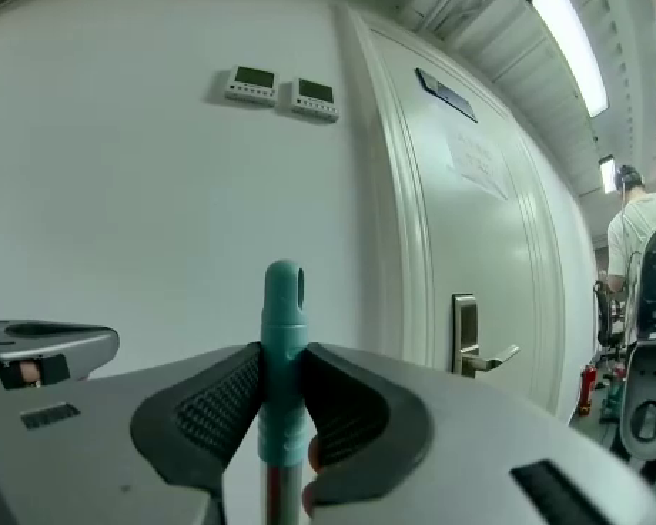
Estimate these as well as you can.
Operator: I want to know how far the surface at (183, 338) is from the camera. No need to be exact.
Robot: Roughly 8 inches.
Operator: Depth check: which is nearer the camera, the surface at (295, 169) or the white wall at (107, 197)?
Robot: The nearer one is the white wall at (107, 197).
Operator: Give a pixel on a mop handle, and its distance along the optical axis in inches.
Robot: (281, 298), 4 inches
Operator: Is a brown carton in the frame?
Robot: no
